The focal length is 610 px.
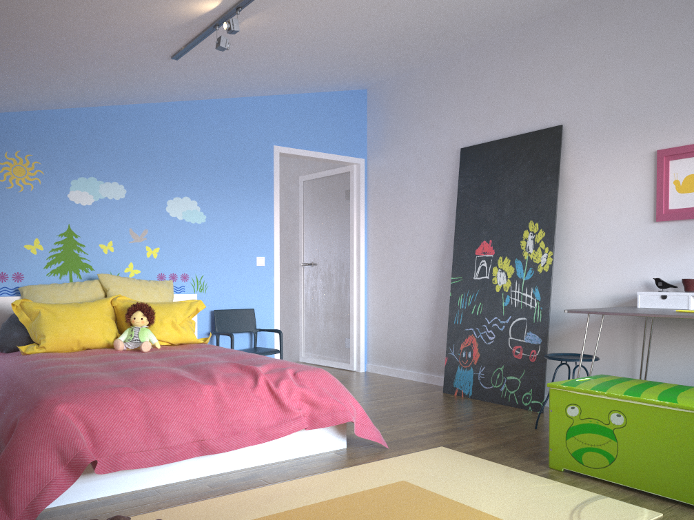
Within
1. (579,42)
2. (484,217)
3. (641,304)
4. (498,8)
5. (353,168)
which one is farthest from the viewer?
(353,168)

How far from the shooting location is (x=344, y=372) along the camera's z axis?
19.7 feet

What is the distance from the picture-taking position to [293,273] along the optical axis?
7271mm

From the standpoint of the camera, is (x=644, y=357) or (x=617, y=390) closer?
(x=617, y=390)

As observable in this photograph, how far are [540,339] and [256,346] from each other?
238 centimetres

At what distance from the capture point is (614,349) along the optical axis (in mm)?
4003

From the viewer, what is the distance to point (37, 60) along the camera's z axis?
3.28 m

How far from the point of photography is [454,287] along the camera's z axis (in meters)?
4.97

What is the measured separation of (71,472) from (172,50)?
93.5 inches

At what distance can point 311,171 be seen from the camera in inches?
275

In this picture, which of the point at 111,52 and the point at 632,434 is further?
the point at 111,52

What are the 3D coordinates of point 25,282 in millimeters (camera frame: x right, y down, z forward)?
(-2269, 156, 4303)

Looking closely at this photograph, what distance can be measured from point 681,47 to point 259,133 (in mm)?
3266

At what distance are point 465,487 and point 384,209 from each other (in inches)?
143

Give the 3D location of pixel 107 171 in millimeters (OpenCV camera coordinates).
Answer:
(-1819, -672, 4668)

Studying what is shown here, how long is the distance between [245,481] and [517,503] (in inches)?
47.3

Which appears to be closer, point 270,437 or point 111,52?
point 270,437

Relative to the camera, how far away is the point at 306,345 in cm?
671

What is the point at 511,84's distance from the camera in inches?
187

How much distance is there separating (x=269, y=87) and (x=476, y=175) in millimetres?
1861

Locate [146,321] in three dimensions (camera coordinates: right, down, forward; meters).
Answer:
(-1.31, 0.41, 3.98)

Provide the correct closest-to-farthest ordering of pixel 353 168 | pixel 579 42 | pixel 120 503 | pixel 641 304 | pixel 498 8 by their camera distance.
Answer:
pixel 120 503, pixel 641 304, pixel 498 8, pixel 579 42, pixel 353 168

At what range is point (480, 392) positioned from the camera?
4622 millimetres
